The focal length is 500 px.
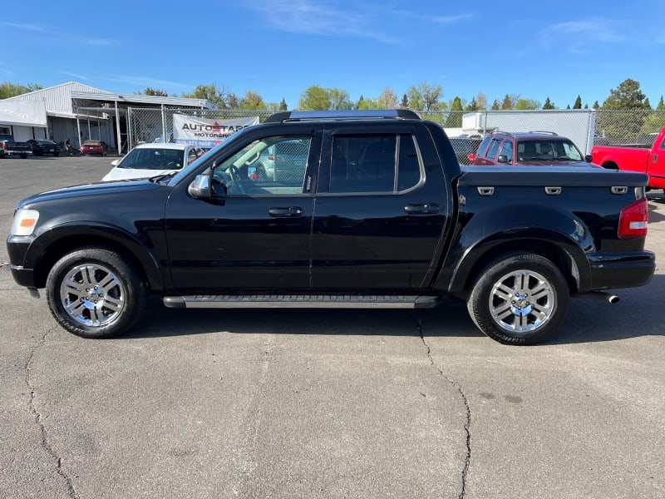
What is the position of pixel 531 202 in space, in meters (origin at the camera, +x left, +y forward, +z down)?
(-1.64, 4.09, -0.39)

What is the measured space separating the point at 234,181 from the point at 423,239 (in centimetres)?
167

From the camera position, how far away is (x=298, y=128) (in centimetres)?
424

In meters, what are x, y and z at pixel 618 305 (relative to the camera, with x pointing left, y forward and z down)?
(-3.12, 5.43, 0.61)

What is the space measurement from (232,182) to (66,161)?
33.6 m

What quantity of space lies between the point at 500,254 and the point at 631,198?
1163mm

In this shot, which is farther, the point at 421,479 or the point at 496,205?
the point at 496,205

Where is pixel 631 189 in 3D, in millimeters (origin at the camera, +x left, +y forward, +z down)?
(-2496, 4145, -503)

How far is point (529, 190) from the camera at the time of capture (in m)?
4.09

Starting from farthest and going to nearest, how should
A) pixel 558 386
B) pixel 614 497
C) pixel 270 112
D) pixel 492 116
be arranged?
1. pixel 492 116
2. pixel 270 112
3. pixel 558 386
4. pixel 614 497

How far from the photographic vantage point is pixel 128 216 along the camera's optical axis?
4.11m

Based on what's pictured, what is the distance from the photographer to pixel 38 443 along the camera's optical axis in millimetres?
2859

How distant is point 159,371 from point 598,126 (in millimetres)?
24918

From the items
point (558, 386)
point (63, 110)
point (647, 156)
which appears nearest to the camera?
point (558, 386)

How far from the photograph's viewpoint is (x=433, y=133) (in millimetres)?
4234

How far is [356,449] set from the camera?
9.32 ft

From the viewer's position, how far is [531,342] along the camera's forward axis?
4285mm

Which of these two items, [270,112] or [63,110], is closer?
[270,112]

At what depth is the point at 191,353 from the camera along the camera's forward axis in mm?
4059

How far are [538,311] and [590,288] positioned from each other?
492mm

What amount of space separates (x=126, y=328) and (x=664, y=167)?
1212 centimetres

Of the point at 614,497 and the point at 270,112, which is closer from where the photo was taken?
the point at 614,497

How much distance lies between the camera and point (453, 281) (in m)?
4.23
